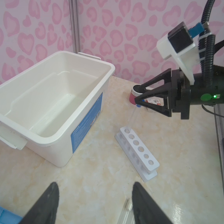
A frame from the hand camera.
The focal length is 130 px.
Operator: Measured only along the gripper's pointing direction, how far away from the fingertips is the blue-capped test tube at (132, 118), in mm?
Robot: 384 mm
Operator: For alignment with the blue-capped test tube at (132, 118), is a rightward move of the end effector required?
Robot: yes
